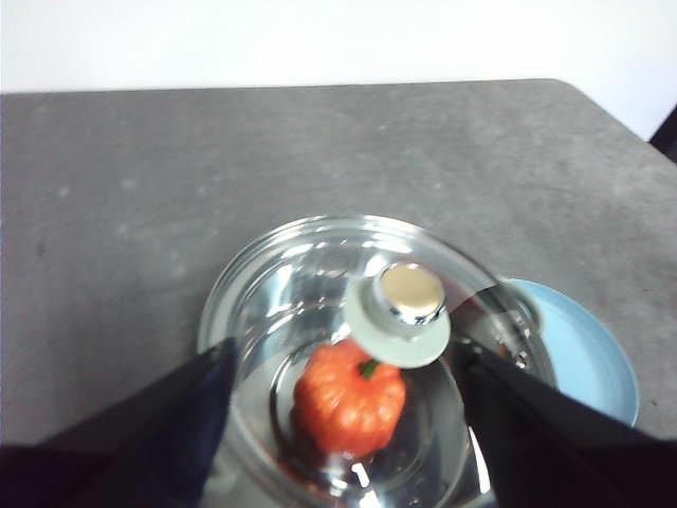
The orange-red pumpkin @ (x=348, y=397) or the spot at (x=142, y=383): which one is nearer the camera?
orange-red pumpkin @ (x=348, y=397)

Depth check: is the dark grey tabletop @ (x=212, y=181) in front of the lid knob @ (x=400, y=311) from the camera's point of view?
No

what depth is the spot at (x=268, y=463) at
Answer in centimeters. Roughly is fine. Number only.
26

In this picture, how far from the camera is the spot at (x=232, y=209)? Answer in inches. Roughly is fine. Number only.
23

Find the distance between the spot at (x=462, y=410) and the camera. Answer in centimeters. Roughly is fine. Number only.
41

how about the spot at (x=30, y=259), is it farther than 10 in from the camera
Yes

